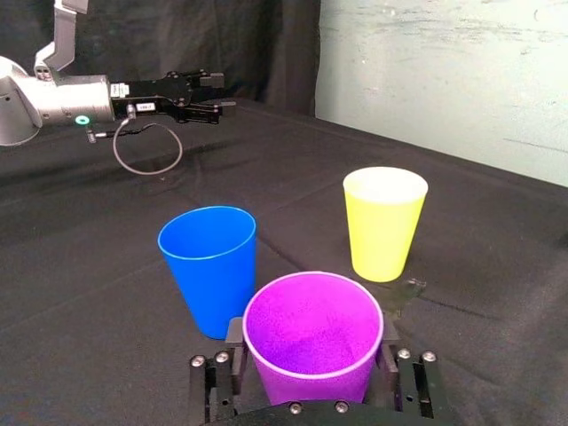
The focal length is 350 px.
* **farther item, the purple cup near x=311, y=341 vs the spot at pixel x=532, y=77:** The spot at pixel x=532, y=77.
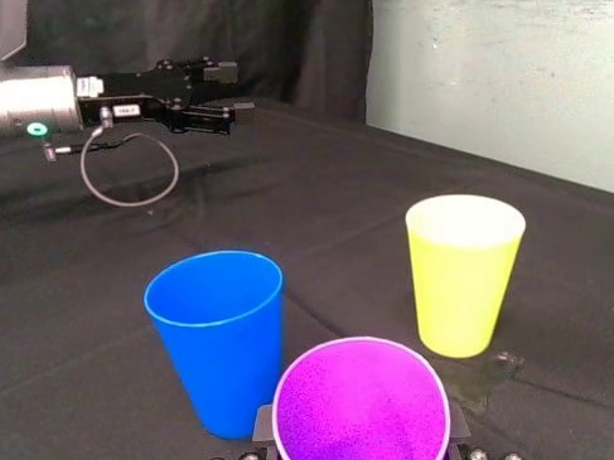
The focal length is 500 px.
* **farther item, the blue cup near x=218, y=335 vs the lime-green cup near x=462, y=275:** The lime-green cup.
